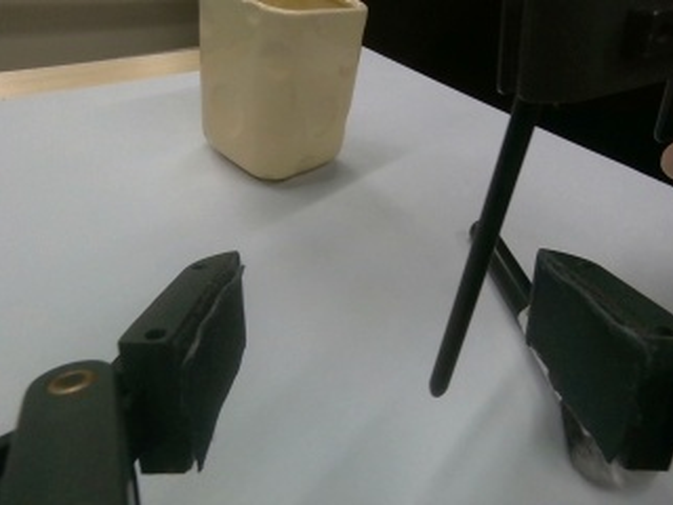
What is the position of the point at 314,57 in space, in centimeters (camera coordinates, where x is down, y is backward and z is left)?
(-11.1, -26.0, 1.3)

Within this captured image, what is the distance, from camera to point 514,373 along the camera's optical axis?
0.220m

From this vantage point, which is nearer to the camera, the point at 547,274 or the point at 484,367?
the point at 547,274

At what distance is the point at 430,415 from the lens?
195 mm

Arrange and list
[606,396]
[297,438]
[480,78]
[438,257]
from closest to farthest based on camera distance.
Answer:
[606,396] → [297,438] → [438,257] → [480,78]

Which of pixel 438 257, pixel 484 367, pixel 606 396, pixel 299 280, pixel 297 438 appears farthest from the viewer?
pixel 438 257

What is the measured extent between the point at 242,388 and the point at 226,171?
16.8cm

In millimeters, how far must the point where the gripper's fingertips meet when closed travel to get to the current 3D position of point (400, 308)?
131

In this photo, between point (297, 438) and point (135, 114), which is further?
point (135, 114)

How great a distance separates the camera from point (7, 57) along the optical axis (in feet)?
4.158

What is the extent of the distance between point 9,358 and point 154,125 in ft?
0.686

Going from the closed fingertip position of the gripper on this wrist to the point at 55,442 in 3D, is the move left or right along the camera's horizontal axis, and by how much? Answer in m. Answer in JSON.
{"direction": "left", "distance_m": 0.045}

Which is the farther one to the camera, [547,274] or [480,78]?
[480,78]

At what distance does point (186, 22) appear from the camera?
1.555 metres

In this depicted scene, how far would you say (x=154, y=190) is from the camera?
282mm

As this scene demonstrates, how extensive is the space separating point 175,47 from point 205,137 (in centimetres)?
147.5

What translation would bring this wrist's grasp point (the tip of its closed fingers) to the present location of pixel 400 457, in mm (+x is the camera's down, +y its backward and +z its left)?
(73, -65, -14)

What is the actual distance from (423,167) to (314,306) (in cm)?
17.9

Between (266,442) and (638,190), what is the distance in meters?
0.387

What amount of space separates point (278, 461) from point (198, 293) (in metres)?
0.114

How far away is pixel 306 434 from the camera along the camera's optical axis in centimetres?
18.0

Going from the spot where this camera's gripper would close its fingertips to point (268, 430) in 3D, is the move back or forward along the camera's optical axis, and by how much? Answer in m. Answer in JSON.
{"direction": "forward", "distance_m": 0.066}

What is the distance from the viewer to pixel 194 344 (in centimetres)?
7.2

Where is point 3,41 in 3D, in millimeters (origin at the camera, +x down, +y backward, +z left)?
(-571, -1239, 901)

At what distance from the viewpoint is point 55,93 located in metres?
0.352

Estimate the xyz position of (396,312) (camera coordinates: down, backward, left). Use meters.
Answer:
(0.031, -0.239, -0.031)

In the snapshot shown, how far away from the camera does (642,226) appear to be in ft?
1.150
